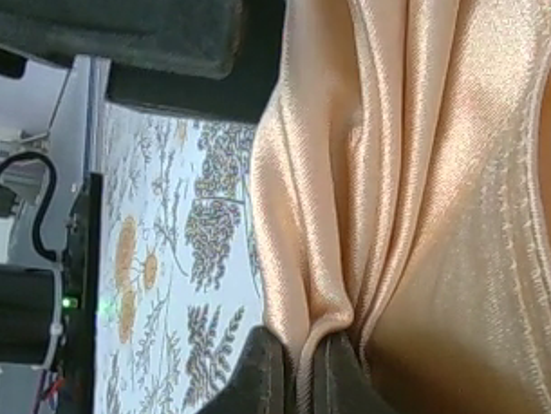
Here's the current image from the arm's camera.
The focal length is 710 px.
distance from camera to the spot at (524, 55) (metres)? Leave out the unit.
0.124

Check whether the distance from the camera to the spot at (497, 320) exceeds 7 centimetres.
Yes.

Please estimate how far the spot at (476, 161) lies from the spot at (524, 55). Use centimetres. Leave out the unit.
2.0

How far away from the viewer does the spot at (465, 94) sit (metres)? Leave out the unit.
0.135

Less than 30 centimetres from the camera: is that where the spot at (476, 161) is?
Yes.

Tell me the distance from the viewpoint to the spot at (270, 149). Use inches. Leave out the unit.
5.9

